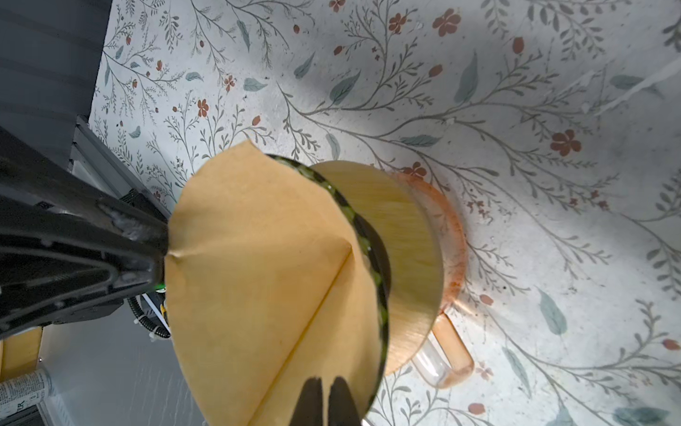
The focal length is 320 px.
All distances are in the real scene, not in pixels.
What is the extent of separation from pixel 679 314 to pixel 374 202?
0.17 meters

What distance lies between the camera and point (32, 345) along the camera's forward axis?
1.939ft

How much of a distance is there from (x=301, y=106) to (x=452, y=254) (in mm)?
170

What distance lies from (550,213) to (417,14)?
15.3 cm

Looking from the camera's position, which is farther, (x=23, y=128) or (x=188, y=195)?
(x=23, y=128)

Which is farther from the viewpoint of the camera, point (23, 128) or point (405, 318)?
point (23, 128)

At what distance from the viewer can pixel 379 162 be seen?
24.6 cm

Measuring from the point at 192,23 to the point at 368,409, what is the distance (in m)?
0.40

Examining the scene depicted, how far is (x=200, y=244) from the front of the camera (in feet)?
0.41

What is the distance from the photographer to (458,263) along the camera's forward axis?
0.706 ft

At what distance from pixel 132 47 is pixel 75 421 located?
1.961 feet

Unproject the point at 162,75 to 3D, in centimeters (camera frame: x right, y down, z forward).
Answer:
(-21.6, -15.6, 37.6)

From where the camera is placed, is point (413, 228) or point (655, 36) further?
point (655, 36)

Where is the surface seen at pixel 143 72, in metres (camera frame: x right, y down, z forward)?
(-0.254, -0.168, 0.397)

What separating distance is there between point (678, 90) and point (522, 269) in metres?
0.11

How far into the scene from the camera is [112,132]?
43.9 centimetres

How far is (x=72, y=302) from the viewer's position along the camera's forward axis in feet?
0.35

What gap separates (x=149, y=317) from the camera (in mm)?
409

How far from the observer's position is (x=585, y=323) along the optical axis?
0.19 meters

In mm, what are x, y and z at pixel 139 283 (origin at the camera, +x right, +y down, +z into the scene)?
(-74, 24, 112)

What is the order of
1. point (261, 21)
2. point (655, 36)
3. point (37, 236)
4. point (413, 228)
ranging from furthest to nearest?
point (261, 21) > point (655, 36) > point (413, 228) > point (37, 236)

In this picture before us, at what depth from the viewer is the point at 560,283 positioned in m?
0.19

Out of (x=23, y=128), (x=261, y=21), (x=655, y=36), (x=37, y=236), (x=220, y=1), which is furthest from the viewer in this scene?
(x=23, y=128)
